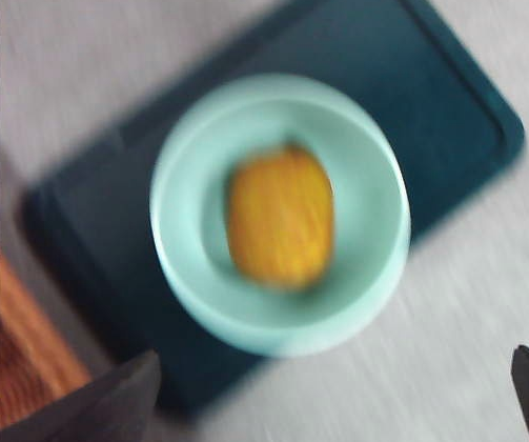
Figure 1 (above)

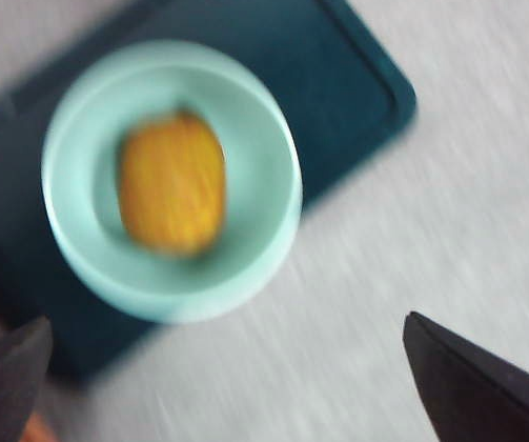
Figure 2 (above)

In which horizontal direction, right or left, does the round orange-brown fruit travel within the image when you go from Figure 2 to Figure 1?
right
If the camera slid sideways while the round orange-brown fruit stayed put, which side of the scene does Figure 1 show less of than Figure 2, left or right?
right
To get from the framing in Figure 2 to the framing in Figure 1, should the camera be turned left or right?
left
